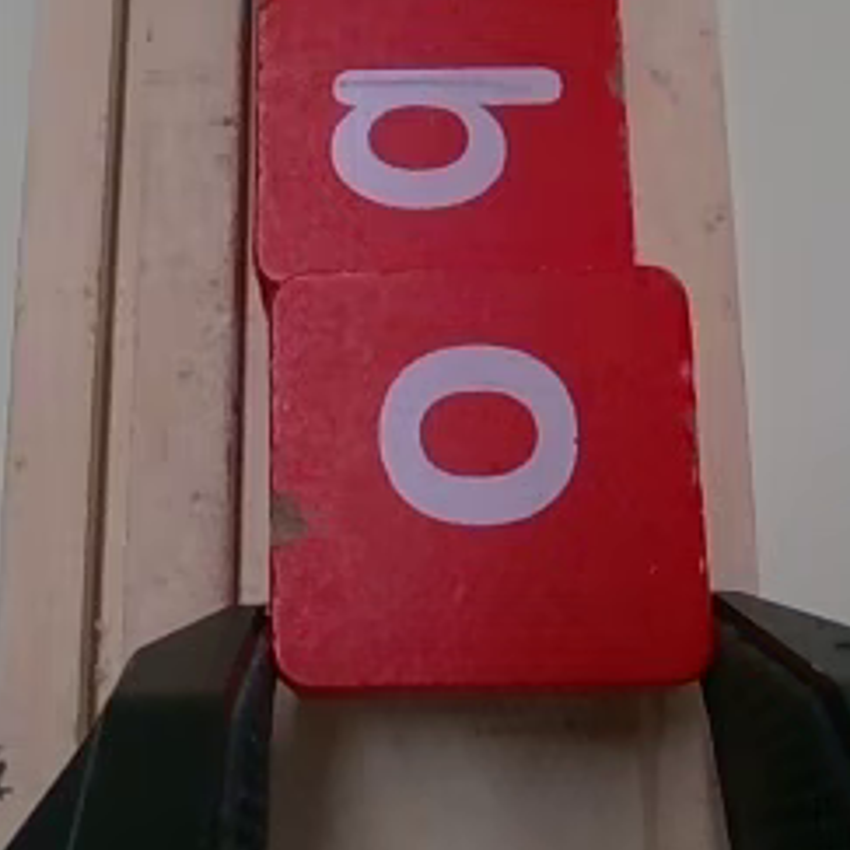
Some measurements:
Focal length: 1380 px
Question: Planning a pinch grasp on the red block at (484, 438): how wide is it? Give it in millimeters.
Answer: Around 28 millimeters

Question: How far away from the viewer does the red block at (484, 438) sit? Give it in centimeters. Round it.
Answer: Around 9 centimeters

